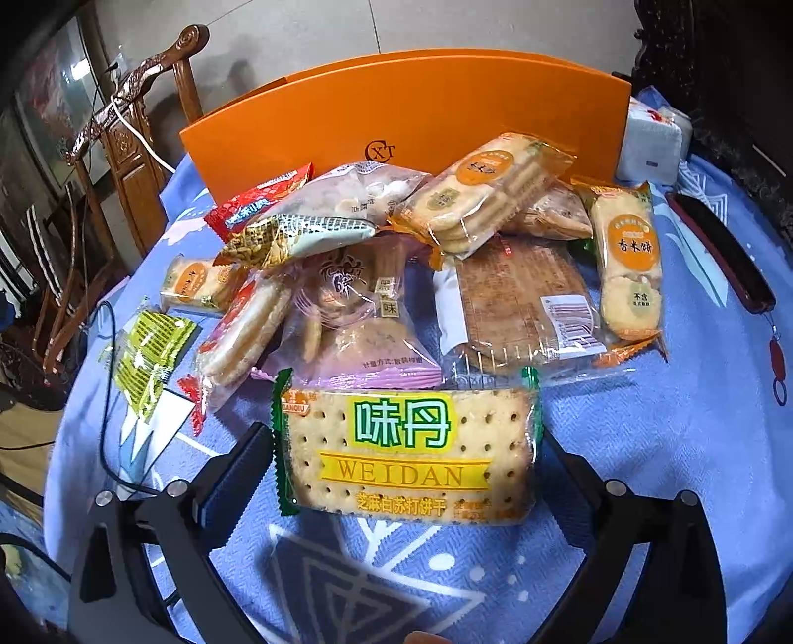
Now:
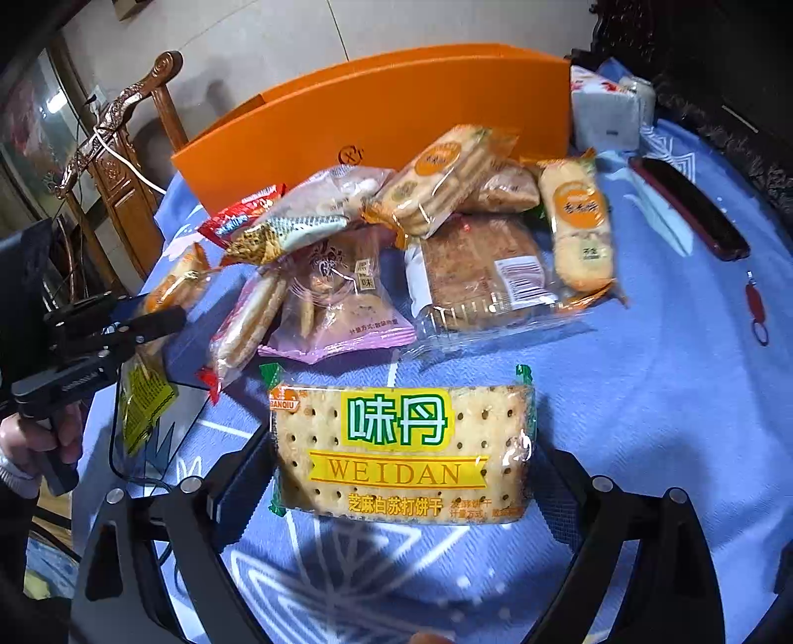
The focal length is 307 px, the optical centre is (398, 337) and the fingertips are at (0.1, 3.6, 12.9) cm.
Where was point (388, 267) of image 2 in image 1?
[412, 288]
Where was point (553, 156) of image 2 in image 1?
[605, 182]
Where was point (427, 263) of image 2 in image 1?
[462, 290]
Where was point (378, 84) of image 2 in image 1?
[416, 76]
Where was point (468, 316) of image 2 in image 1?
[509, 362]
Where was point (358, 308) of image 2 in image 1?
[375, 335]
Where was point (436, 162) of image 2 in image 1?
[482, 171]
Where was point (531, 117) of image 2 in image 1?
[583, 137]
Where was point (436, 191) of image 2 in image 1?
[482, 205]
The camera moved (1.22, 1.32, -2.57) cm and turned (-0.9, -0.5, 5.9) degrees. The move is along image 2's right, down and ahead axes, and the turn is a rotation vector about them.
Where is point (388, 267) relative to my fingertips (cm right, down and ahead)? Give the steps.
In image 1: (412, 288)
Lens distortion: small
Corrected for the turn = (412, 288) rotated by (0.9, 0.5, -5.9) degrees = (409, 282)
Shift in x = 409 - 388 = 21 px
Pixels from centre = 409 - 398 = 11 px
Depth = (focal length * move right - pixels from centre * move ahead) / shift = (307 * 1.22 - 11 * (-2.57)) / 21 = (374.54 - (-28.27)) / 21 = 402.81 / 21 = 19.2 cm
Right of the camera = (x - centre x) * depth / focal length = (388 - 398) * 19.2 / 307 = -0.6 cm
Down from the camera = (y - centre y) * depth / focal length = (267 - 337) * 19.2 / 307 = -4.4 cm
From the fingertips = (right, down, depth) - fingertips = (-0.6, -4.4, 19.2) - (0.1, 3.6, 12.9) = (-0.7, -8.0, 6.3) cm
Between the fingers? no
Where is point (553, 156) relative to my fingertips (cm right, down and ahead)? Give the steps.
In image 1: (605, 182)
Lens distortion: too large to triangulate
Depth by eye ~ 18.7 cm
Right of the camera ~ 12.1 cm
Down from the camera ~ -14.2 cm
From the fingertips = (right, down, depth) - fingertips = (12.1, -14.2, 18.7) - (0.1, 3.6, 12.9) = (12.0, -17.8, 5.8) cm
Between the fingers? no
